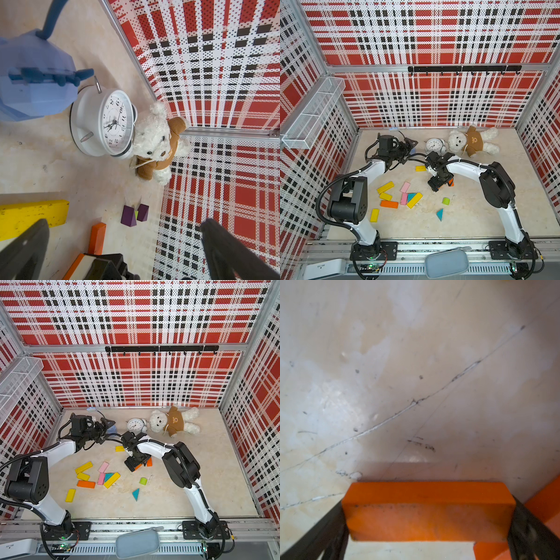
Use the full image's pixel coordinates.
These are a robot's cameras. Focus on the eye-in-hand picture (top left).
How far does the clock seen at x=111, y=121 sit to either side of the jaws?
I'd say 2.1 centimeters to the left.
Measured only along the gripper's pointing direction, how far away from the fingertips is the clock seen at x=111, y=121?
Roughly 18.1 centimeters ahead of the tips.
